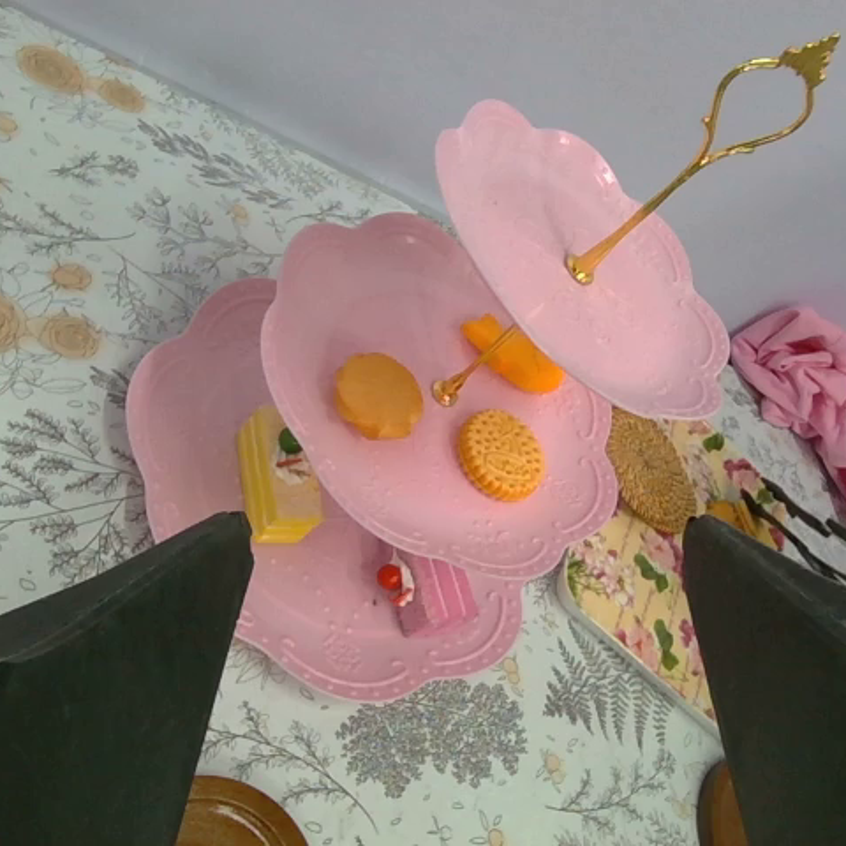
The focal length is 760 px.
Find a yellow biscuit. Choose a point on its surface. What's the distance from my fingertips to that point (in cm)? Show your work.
Where the fingertips would meet: at (467, 527), depth ≈ 14.9 cm
Yellow biscuit: at (503, 459), depth ≈ 36.6 cm
Forward = object depth − fingertip depth = 36.6 − 14.9 = 21.7 cm
Right of the fingertips ≈ 1.4 cm
Down from the fingertips ≈ -0.5 cm
Total distance = √(forward² + right² + down²) = √(21.7² + 1.4² + (-0.5)²) = 21.8 cm
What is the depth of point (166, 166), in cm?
48.7
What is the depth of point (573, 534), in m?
0.371
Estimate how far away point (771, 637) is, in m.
0.106
